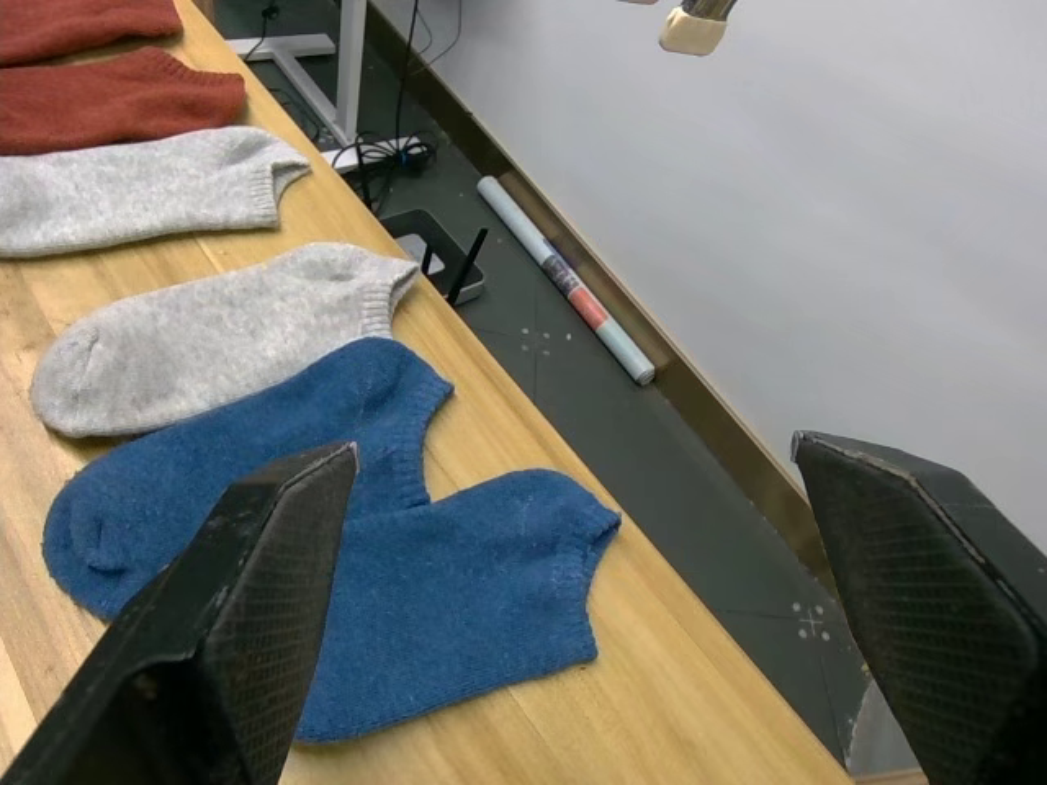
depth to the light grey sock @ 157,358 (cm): 28.7
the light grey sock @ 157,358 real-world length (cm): 18.5
